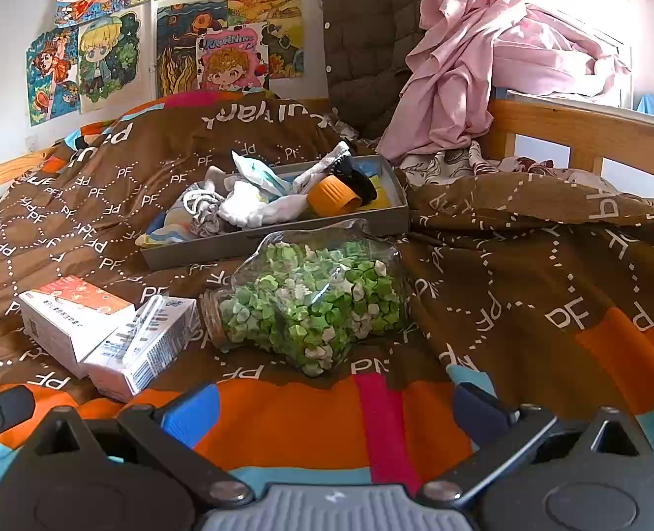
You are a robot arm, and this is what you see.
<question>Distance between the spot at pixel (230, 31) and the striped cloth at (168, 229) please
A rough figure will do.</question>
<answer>100 centimetres.</answer>
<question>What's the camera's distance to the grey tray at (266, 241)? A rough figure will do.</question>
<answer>34 centimetres.</answer>
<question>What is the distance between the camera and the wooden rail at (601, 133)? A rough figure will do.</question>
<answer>34 centimetres.</answer>
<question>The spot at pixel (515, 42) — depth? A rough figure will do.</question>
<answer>50 centimetres.</answer>
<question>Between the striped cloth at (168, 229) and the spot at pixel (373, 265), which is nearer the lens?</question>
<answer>The spot at pixel (373, 265).</answer>
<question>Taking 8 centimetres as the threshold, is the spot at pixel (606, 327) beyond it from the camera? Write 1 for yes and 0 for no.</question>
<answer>1</answer>
